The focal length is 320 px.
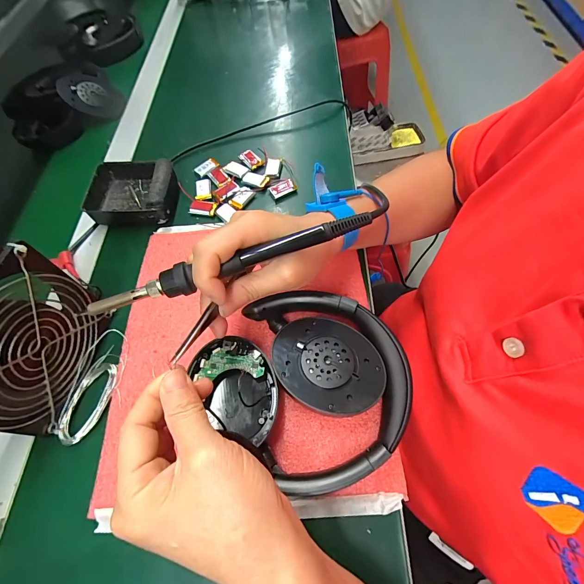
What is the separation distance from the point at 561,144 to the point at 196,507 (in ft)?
0.937

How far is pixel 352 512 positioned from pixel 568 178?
25.8 cm

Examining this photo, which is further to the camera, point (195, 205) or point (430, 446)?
point (195, 205)

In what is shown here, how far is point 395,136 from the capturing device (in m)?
0.634

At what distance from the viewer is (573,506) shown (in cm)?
15.2

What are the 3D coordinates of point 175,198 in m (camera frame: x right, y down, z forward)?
(-0.144, -0.116, 0.398)

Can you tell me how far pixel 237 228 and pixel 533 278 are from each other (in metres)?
0.184

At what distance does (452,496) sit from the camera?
0.761 ft

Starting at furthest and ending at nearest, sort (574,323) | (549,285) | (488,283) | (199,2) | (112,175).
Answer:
(199,2), (112,175), (488,283), (549,285), (574,323)

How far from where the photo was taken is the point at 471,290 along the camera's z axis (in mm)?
236

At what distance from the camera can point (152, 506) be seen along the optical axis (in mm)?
148

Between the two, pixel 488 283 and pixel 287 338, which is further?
pixel 287 338

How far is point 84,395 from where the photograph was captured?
0.929 ft

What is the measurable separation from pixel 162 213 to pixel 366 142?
1.383 ft

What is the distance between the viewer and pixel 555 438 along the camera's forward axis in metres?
0.163

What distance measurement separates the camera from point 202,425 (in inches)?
6.63

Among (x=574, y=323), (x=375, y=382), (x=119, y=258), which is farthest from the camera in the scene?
(x=119, y=258)

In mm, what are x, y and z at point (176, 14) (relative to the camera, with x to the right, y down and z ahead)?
(-265, -634, 737)

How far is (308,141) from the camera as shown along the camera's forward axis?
46.3 centimetres

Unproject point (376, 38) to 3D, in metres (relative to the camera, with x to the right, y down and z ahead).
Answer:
(0.324, -0.967, 1.230)

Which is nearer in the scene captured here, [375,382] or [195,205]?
[375,382]

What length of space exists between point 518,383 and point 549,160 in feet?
0.458

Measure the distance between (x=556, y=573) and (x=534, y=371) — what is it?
96 millimetres
